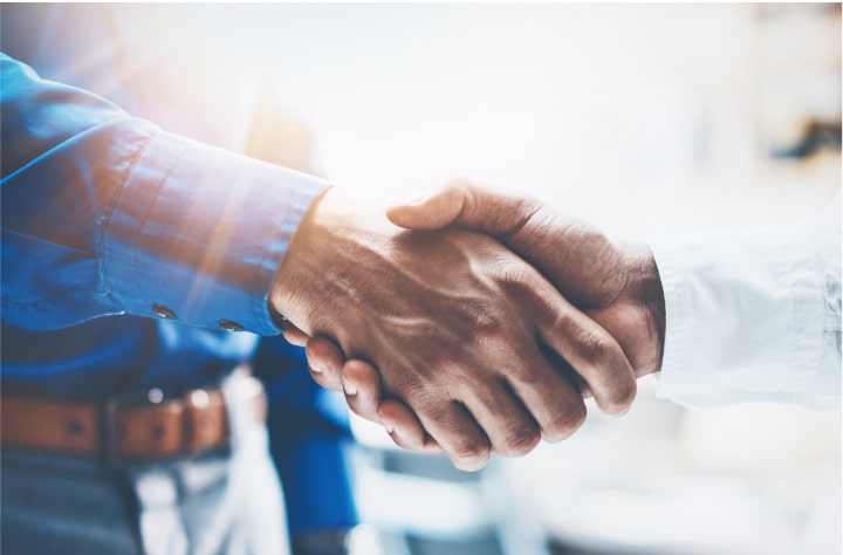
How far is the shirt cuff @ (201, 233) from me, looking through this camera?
14.9 inches
